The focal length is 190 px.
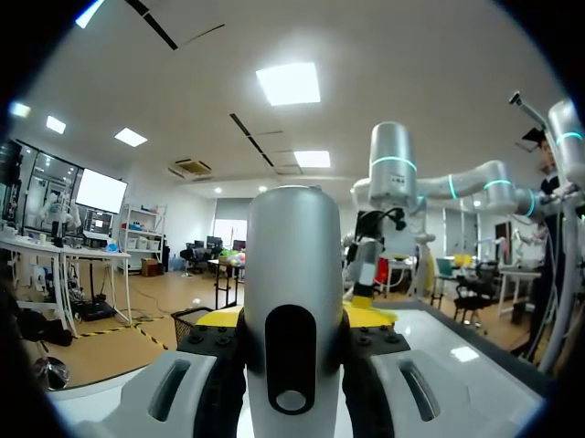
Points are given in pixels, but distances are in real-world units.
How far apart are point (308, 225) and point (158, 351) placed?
5.947 feet

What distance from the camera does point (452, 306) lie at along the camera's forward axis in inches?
93.21

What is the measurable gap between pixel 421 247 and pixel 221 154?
3574 mm

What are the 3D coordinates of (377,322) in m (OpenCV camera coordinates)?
(0.039, 0.047, 0.079)

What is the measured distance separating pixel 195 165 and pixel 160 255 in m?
2.371

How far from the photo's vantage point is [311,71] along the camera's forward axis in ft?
4.614

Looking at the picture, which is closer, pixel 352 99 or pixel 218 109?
pixel 352 99

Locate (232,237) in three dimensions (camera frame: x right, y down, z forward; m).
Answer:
(-1.922, 0.354, 5.546)

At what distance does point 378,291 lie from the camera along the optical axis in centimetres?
417.0

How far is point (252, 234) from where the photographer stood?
0.289 ft

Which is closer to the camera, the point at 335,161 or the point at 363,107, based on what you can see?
the point at 363,107

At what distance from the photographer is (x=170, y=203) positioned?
4428 mm

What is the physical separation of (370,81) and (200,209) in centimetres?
549.8

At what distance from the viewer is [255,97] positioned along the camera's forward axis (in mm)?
1872

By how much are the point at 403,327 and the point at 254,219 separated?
57.0 centimetres

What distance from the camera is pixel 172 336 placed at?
137.0 cm

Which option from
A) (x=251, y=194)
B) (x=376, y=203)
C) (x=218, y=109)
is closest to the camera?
(x=376, y=203)

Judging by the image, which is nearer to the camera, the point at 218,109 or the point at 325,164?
the point at 218,109

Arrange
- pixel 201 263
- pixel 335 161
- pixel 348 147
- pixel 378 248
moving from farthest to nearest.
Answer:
pixel 201 263 > pixel 335 161 > pixel 348 147 > pixel 378 248

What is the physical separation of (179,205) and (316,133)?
13.916ft

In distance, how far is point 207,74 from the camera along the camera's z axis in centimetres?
141.4

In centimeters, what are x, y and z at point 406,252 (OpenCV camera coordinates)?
(17.4, 4.2, 27.3)

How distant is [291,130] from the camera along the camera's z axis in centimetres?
256.8
